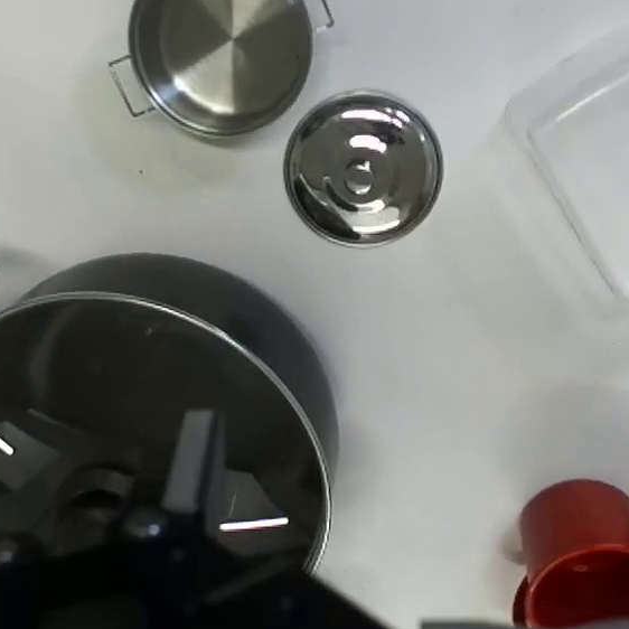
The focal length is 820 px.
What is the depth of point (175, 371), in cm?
56.1
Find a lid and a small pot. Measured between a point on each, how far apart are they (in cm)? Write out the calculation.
Lid: pixel (363, 168), depth ≈ 49.0 cm
Small pot: pixel (221, 39), depth ≈ 47.5 cm
Difference across the image ≈ 11.0 cm
Depth difference = 49.0 - 47.5 = 1.5 cm
Straight-line distance = √(difference across the image² + depth difference²) = √(11.0² + 1.5²) = 11.1 cm
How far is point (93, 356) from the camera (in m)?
0.57
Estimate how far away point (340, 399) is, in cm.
56.6
